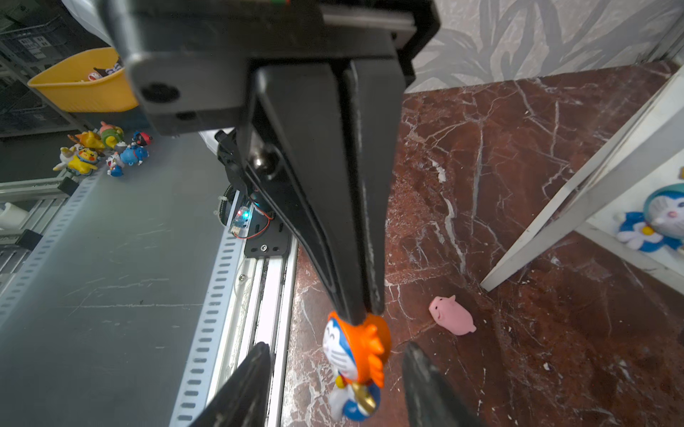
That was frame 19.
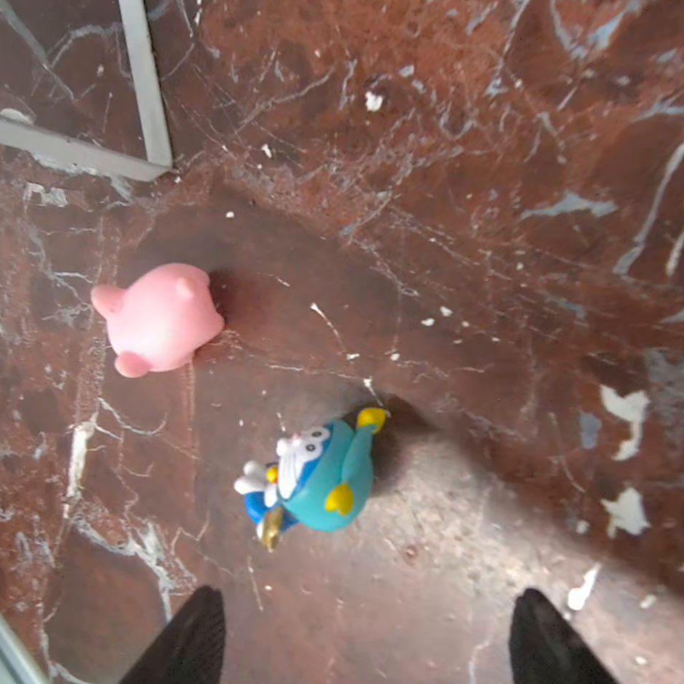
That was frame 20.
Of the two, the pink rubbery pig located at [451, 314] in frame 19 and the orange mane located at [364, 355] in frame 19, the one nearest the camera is the orange mane.
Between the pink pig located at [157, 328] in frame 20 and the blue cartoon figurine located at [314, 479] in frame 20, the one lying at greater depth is the pink pig.
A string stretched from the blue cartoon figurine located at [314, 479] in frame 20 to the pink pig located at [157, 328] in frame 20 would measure 8 cm.
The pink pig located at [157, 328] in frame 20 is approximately 4 cm in width.
